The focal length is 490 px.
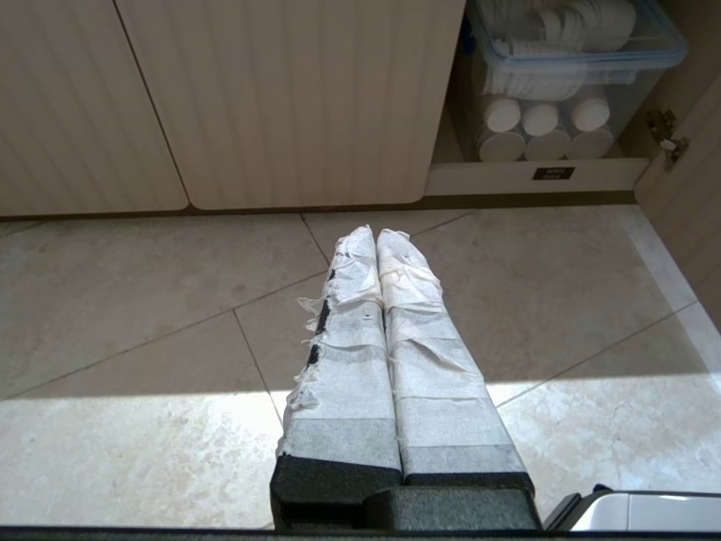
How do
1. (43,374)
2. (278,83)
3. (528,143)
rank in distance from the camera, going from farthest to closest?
(528,143) → (43,374) → (278,83)

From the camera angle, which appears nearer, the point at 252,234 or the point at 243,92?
the point at 243,92

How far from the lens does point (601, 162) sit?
89.6 cm

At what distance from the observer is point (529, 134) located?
0.88 m

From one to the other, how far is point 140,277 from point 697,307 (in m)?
0.98

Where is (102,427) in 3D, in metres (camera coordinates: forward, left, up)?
(0.709, 0.391, -0.237)

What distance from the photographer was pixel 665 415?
76.1 cm

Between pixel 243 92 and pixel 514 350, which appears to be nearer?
pixel 243 92

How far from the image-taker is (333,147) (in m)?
0.78

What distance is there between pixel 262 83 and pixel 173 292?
0.40 metres

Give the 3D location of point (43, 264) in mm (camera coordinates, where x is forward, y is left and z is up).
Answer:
(861, 583, 12)

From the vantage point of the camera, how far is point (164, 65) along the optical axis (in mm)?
634

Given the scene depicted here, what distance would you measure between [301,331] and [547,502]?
0.44 m

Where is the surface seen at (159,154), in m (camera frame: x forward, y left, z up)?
(0.764, 0.322, 0.186)

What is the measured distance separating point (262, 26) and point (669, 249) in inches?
29.90

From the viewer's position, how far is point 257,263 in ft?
2.90

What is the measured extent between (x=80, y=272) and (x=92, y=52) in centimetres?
41.1

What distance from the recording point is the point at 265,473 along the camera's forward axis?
0.69 metres

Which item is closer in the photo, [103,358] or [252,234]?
[103,358]

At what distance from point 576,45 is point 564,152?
0.599 feet

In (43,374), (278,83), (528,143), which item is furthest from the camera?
(528,143)

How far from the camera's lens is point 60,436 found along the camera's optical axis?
699 millimetres

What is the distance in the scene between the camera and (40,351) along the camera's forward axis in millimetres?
769
